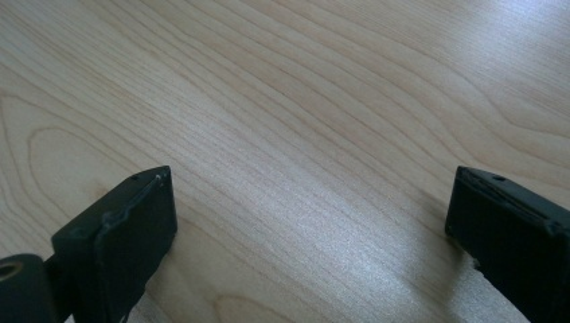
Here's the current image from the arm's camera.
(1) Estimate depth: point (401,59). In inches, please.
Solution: 5.2 inches
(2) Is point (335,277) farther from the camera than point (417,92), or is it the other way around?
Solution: point (417,92)
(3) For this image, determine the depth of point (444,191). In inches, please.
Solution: 4.1 inches
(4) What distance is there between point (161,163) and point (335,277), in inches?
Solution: 2.9 inches
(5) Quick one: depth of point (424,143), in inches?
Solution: 4.5 inches
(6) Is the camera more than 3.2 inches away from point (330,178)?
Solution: yes
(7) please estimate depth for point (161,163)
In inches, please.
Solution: 4.3 inches
